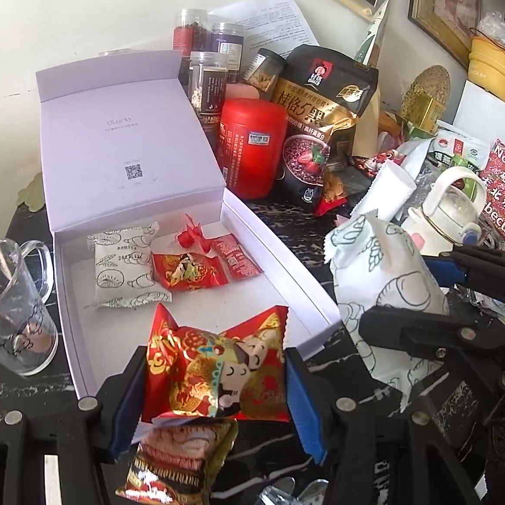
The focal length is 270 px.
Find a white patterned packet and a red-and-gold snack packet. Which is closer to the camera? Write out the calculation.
White patterned packet: at (125, 282), depth ~ 24.5 cm
Red-and-gold snack packet: at (200, 373), depth ~ 9.6 cm
Compare the depths: 9.6 < 24.5
Closer: red-and-gold snack packet
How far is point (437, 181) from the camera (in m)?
0.209
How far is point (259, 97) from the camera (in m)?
0.403
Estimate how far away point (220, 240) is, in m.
0.338
